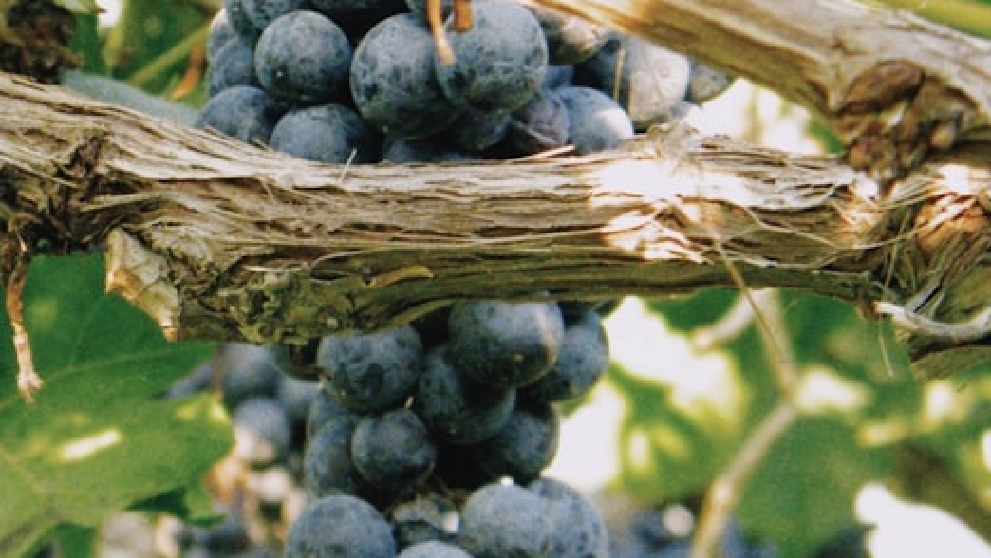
Does the gap between the lens and the surface at column 374, row 488 exceed 30 centimeters? Format: JSON -> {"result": true}
Depth to the single grape at pixel column 399, row 80, please. Report lengths in centimeters. Format: JSON -> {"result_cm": 39.5}
What depth would a depth sensor at the camera report for the surface at column 507, row 50? Report lengths in centimeters. Format: JSON -> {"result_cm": 38.8}
